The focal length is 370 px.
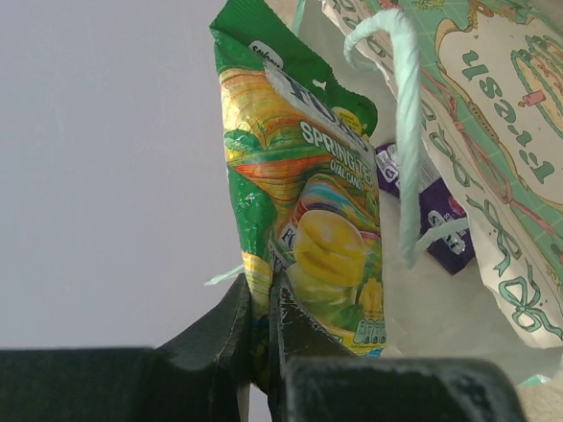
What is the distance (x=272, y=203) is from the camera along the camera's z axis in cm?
13.9

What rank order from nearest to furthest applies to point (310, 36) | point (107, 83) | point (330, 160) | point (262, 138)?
1. point (262, 138)
2. point (330, 160)
3. point (310, 36)
4. point (107, 83)

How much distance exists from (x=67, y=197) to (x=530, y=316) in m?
0.427

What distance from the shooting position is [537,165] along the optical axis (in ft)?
0.645

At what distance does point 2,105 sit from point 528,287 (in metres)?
0.455

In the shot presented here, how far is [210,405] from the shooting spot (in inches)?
2.04

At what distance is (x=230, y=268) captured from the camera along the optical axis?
0.550 meters

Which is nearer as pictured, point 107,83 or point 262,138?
point 262,138

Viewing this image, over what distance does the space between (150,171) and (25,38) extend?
0.181m

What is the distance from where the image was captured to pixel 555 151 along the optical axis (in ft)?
0.686

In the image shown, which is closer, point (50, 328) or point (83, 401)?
point (83, 401)

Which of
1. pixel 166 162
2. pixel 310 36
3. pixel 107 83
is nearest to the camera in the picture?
pixel 310 36

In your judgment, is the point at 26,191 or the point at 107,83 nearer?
the point at 26,191

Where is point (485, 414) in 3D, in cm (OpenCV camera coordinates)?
(1.7, 1.7, 3.0)

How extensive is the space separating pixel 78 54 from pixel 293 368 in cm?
48.2

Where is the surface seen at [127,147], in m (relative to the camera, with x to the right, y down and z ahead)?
(-0.186, -0.077, 0.452)

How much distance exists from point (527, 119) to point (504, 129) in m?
0.027

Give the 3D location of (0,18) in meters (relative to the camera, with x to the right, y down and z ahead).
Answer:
(-0.275, -0.188, 0.368)

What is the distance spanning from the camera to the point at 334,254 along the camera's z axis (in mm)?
157

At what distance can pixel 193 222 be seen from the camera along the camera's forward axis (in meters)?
0.511

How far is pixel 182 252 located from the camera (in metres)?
0.499

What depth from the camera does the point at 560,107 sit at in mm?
225

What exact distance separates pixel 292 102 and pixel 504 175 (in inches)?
4.27
